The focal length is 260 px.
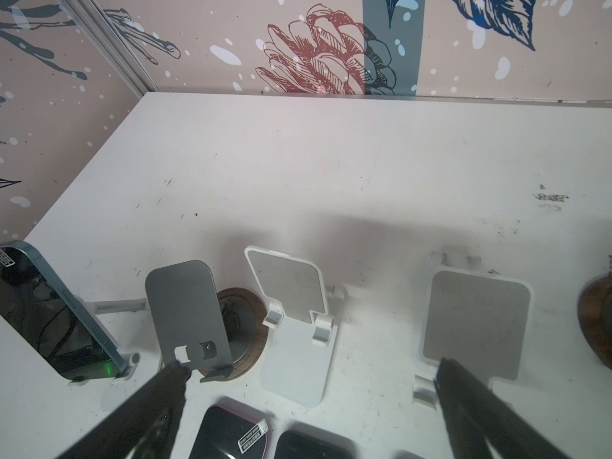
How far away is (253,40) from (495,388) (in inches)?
22.56

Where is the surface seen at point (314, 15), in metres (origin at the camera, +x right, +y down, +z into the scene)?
(0.014, -0.312, 0.397)

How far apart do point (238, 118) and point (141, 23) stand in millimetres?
284

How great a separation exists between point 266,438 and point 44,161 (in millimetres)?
641

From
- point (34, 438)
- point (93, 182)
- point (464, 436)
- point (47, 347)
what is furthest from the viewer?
point (93, 182)

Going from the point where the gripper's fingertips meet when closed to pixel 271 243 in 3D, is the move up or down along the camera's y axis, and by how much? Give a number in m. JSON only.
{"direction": "up", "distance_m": 0.031}

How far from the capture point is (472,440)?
0.252 ft

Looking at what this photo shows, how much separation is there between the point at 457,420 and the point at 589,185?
346 millimetres

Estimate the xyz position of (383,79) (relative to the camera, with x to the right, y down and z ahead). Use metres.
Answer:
(0.133, -0.238, 0.430)

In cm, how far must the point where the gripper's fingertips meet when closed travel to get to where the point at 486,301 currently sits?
14.7

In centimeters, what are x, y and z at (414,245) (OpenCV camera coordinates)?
(12.6, 1.7, 29.4)

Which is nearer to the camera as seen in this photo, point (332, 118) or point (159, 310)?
point (159, 310)

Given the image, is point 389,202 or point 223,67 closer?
point 389,202

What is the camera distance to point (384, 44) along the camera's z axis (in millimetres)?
390

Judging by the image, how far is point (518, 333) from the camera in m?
0.170

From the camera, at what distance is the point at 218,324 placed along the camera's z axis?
0.768 feet

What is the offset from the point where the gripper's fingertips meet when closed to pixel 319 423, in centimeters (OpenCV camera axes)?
(1.1, 12.0, 14.7)

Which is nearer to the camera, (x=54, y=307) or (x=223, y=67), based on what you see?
(x=54, y=307)

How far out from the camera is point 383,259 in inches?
11.65

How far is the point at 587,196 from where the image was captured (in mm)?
271

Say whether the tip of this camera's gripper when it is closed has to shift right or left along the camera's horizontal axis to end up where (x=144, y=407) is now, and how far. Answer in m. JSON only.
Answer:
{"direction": "left", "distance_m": 0.047}

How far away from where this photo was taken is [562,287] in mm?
240

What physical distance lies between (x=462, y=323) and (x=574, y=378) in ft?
0.426

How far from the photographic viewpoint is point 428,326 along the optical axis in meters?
0.188

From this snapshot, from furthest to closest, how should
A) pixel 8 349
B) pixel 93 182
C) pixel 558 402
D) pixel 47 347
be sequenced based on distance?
pixel 93 182, pixel 8 349, pixel 47 347, pixel 558 402

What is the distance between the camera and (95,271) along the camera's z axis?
15.66 inches

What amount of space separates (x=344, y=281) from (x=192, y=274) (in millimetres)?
159
